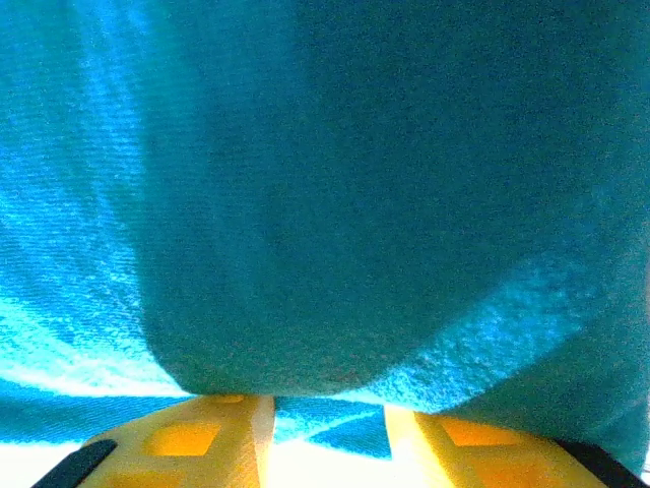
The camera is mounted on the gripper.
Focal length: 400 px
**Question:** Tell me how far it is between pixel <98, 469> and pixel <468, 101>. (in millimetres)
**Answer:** 73 mm

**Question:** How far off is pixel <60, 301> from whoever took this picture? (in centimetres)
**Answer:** 7.2 cm

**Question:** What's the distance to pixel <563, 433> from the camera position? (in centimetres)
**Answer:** 6.2 cm

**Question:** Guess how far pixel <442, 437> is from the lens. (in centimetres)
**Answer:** 6.3 cm

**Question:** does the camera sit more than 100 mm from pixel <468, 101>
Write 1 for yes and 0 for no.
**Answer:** 0

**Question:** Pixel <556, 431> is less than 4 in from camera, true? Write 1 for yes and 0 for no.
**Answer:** 1

